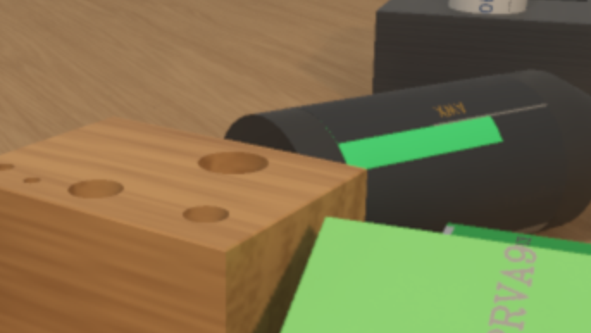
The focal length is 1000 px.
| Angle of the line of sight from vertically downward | 71° |
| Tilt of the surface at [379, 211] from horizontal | 82° |
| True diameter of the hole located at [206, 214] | 0.4 inches |
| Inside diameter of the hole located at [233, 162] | 0.8 inches |
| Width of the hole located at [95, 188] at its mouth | 0.6 inches |
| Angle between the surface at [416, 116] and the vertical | 63° |
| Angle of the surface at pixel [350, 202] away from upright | 0° |
